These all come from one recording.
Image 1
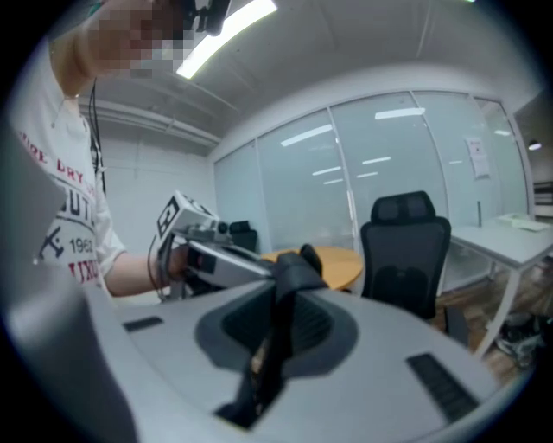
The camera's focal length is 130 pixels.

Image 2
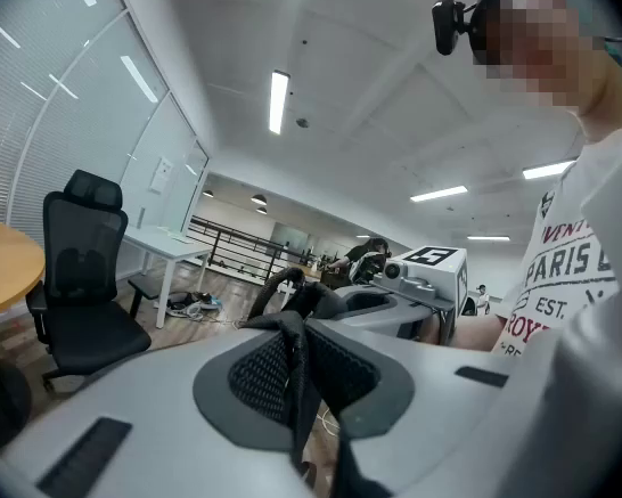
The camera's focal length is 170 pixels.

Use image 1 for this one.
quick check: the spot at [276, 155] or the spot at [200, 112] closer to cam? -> It's the spot at [276, 155].
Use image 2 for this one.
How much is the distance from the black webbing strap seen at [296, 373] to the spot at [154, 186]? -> The distance is about 2.65 m.
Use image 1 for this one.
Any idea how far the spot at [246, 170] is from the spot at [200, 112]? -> 1.88 m or so.
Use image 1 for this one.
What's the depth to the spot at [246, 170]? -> It's roughly 1.80 m from the lens.
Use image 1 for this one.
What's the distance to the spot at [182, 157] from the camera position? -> About 1.91 m.
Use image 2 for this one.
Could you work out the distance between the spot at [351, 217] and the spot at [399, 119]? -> Straight line: 2.18 m.
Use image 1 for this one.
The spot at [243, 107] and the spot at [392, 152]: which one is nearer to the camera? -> The spot at [392, 152], it seems.
